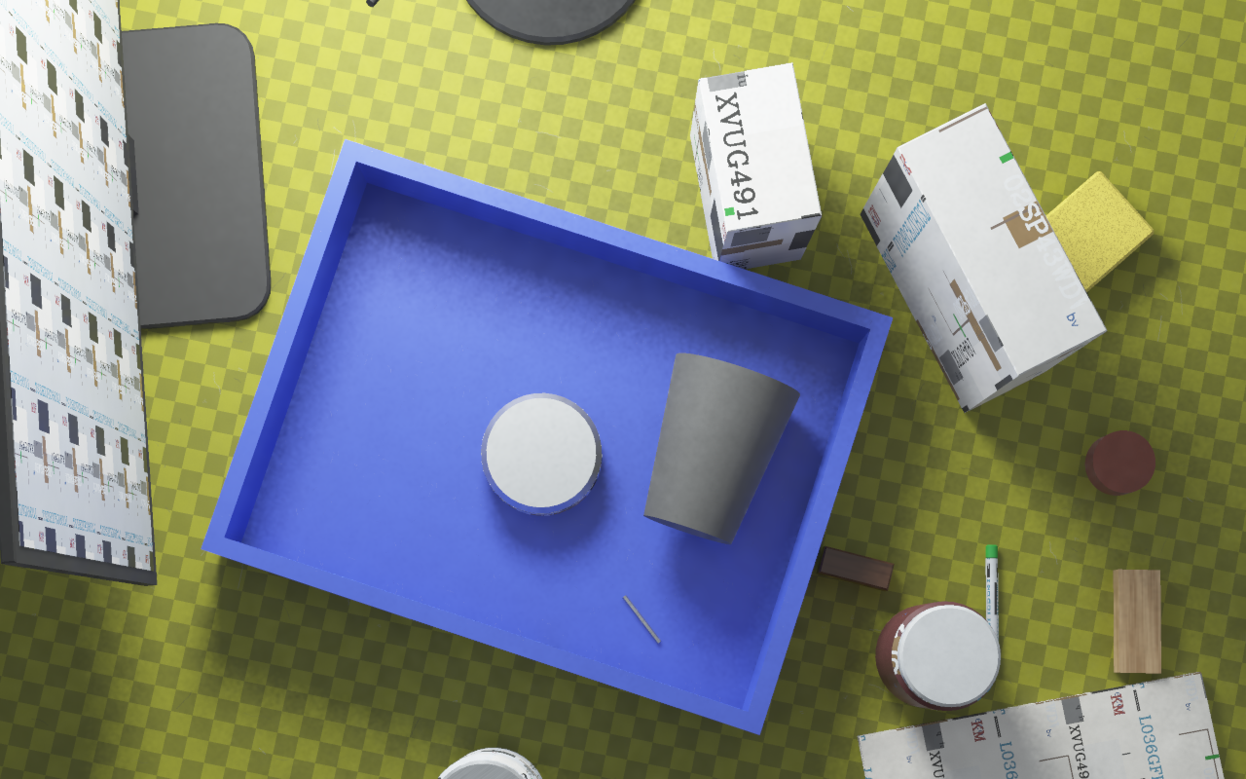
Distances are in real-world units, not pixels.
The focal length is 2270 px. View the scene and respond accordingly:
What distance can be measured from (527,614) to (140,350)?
1.074 feet

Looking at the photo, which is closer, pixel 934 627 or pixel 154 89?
pixel 934 627

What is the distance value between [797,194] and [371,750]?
49.6 centimetres

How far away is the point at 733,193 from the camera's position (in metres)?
1.486

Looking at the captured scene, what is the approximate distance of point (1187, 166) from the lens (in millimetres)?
1658

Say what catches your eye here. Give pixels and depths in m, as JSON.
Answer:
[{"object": "pen", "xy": [992, 587], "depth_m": 1.613}]

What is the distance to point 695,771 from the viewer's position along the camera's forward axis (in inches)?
63.20

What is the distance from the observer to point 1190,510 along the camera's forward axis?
162.9cm

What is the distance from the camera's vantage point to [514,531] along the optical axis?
5.320 feet

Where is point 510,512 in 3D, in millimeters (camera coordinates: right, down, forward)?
(-80, 88, 1623)

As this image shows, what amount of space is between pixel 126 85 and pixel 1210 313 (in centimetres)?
80.4

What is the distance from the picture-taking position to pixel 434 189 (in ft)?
5.207

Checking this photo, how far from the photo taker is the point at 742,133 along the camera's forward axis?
1.490 m

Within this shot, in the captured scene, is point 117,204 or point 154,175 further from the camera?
point 154,175

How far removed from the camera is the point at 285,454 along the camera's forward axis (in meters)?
1.627

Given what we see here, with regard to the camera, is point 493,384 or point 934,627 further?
point 493,384

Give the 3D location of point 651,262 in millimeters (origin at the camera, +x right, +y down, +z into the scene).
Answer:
(20, -89, 1590)

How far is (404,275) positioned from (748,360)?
0.840ft
